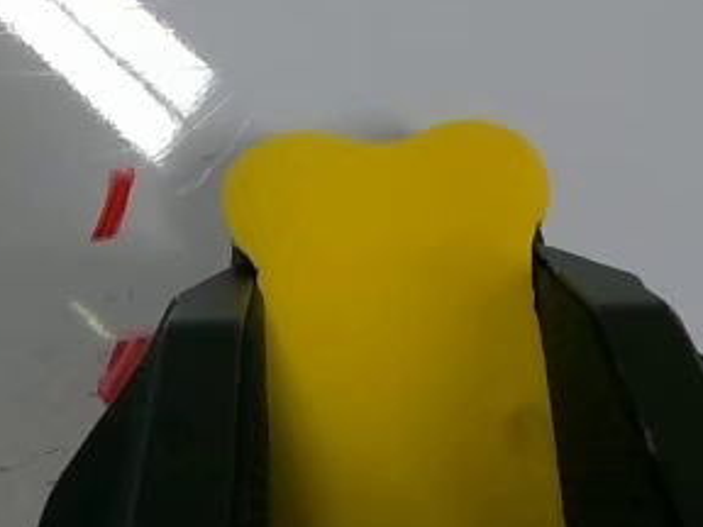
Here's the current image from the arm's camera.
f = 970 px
The estimated depth of the eraser located at (391, 357) from the camera is 94 millimeters.
In this image, the depth of pixel (384, 208) is roughly 97 millimeters.
Checking pixel (462, 247) against pixel (452, 64), the farther from the camera turns out to be pixel (452, 64).
From the look of it, pixel (438, 193) is 98 millimeters from the camera.
The camera's distance to pixel (433, 135) comes out to 100 millimeters.
The estimated depth of pixel (67, 145) from the camera is 116 millimeters.
Pixel (69, 525) has a depth from the camera of 65 millimeters.
